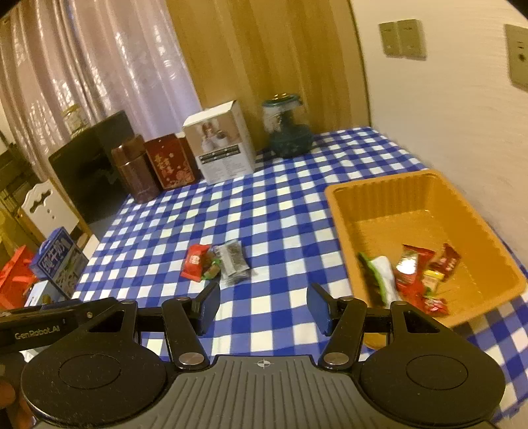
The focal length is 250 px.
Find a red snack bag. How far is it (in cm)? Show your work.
Location: (193, 264)
Opposite edges: (190, 279), (199, 244)
Size in the image = sqrt((199 - 190)^2 + (279 - 244)^2) = 36 px
Real size: about 6.3 cm
Distance from the camera = focal length * real size / size in the image = 250 * 6.3 / 36 = 43.8 cm
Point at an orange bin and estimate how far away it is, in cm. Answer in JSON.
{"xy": [378, 215], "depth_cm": 39.6}
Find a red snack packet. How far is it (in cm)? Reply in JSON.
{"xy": [449, 259], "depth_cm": 27.2}
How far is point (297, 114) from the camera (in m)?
0.591
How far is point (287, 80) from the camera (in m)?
0.630
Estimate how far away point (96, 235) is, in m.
1.000
